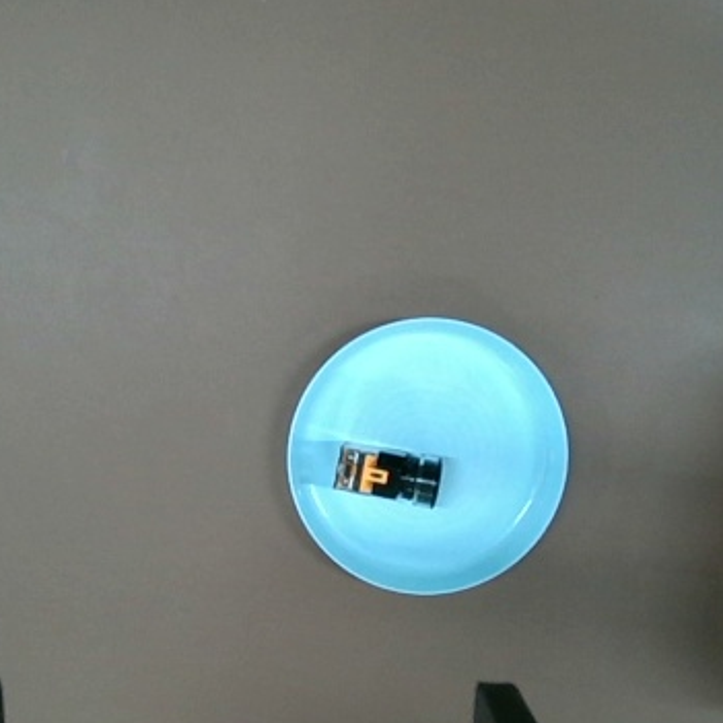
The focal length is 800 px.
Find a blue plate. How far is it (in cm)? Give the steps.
Pixel: (443, 390)
Edge pixels: (289, 456), (567, 456)
Size in the image = 567 − 289 = 278 px
Real size ≈ 18.6 cm
Depth = focal length × real size / size in the image = 800 × 18.6 / 278 = 53.5 cm
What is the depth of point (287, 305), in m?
0.543
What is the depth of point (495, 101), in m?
0.525
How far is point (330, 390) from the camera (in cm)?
54.2
